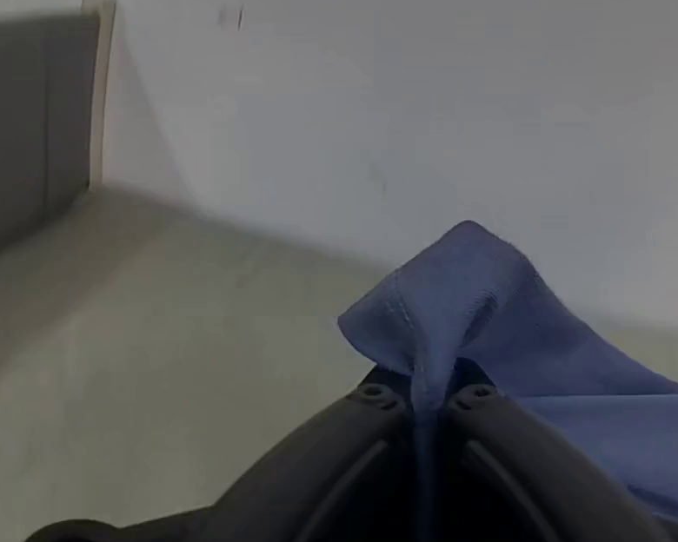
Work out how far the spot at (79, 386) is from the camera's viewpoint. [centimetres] It's 55.7 cm away.
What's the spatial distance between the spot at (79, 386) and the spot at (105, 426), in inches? Just about 2.7 in.
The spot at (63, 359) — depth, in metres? 0.584 m from the camera.
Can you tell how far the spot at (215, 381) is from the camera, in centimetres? The depth is 62.1 cm.
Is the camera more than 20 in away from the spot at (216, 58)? yes
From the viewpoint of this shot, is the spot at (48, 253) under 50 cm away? no
